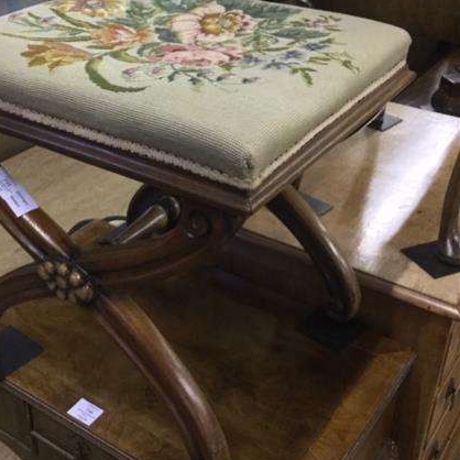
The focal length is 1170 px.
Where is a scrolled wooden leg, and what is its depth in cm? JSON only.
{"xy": [105, 287], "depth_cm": 135.2}
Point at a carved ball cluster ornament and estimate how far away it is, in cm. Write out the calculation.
Position in the image: (66, 281)
Edge pixels: (39, 264), (94, 297)
Span in the image = sqrt((94 - 39)**2 + (297 - 264)**2) = 64 px
Actual span ~ 7.5 cm
Depth = focal length * actual span / span in the image = 1170 * 7.5 / 64 = 137.1 cm
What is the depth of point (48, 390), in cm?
149.0
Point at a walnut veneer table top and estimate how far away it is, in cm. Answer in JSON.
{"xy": [240, 381], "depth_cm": 148.8}
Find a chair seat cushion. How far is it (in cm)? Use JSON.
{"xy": [171, 75], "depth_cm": 129.6}
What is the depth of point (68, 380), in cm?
150.6
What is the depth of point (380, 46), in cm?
139.5
